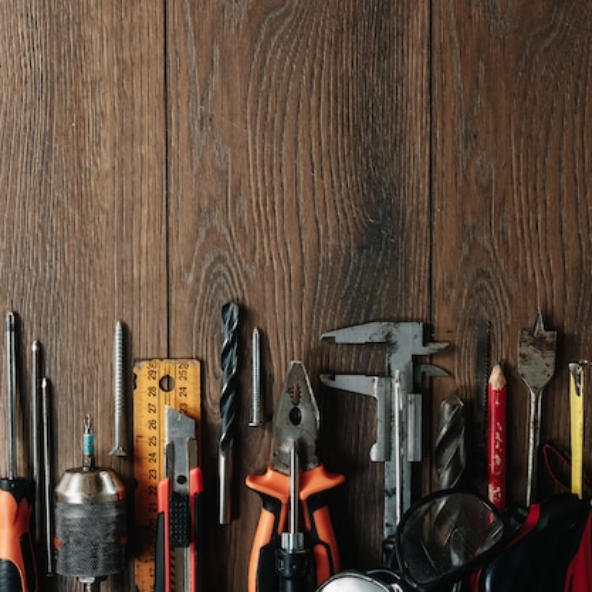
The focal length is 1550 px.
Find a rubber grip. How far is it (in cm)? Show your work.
Position in the image: (321, 520)
Edges: (317, 466), (325, 579)
Apparent size = √((325 - 317)² + (579 - 466)²) = 113 px
True size ≈ 6.8 cm
Distance from the camera = focal length · true size / apparent size = 1550 · 6.8 / 113 = 93.3 cm
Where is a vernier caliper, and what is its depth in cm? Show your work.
Position in the image: (392, 405)
Edges: (386, 322), (386, 552)
Apparent size = 552 - 322 = 230 px
True size ≈ 14.1 cm
Distance from the camera = focal length · true size / apparent size = 1550 · 14.1 / 230 = 95.0 cm
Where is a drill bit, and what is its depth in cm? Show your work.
Position in the image: (226, 408)
Edges: (223, 521), (229, 303)
Apparent size = √((229 - 223)² + (521 - 303)²) = 218 px
True size ≈ 13.4 cm
Distance from the camera = focal length · true size / apparent size = 1550 · 13.4 / 218 = 95.3 cm
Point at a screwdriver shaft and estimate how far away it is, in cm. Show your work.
Position in the image: (12, 391)
Edges: (9, 311), (12, 477)
Apparent size = √((12 - 9)² + (477 - 311)²) = 166 px
True size ≈ 10.2 cm
Distance from the camera = focal length · true size / apparent size = 1550 · 10.2 / 166 = 95.2 cm
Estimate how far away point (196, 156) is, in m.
0.96
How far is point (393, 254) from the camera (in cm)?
95.9
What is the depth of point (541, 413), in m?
0.96
